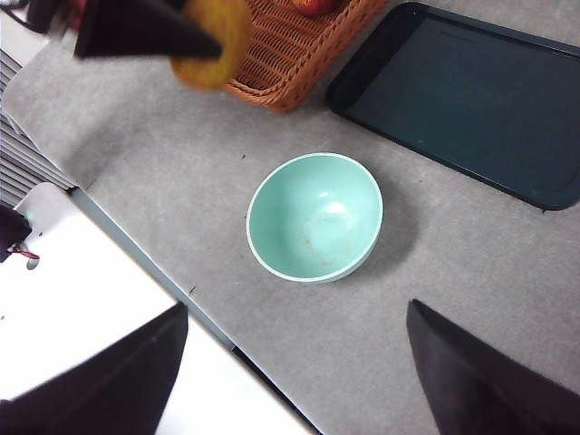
Query: Tell me how far into the scene the point at <289, 166> sits, measured from the camera.
Result: 38.0 centimeters
Query: Work out how far the dark flat rectangular tray at <471, 95> is from the camera's viewpoint.
Result: 40.2 centimeters
Query: What's nearer the camera in this picture, the point at <144, 125> or the point at <163, 314>?
Result: the point at <163, 314>
Query: Which is nearest the camera out of the point at <480, 352> and the point at <545, 57>?
Result: the point at <480, 352>
Query: Tell me how far into the scene the point at <235, 92> sits, measured from the camera.
Result: 42.7 centimeters
Query: Say the depth of the point at <52, 367>.
Result: 42.6 centimeters
